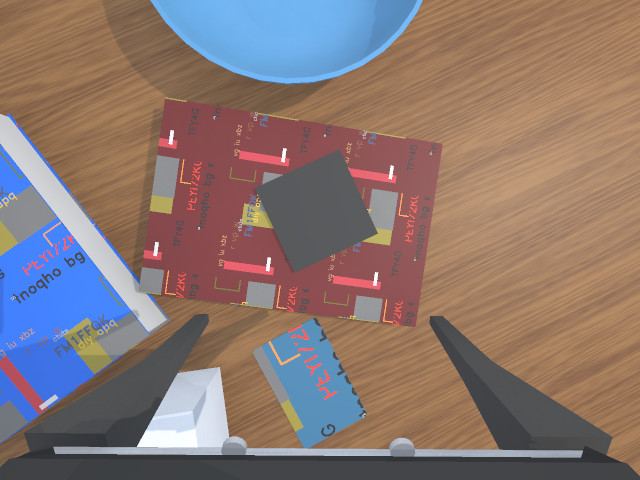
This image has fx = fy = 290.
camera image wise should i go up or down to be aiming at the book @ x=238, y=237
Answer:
Up
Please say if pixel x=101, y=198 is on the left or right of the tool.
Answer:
Left
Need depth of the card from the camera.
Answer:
22.2 cm
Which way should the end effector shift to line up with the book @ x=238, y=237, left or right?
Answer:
Left
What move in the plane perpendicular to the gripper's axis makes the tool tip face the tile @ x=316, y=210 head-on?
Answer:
0.2 cm to the left, 3.1 cm up
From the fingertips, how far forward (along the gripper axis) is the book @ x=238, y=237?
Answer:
8.1 cm
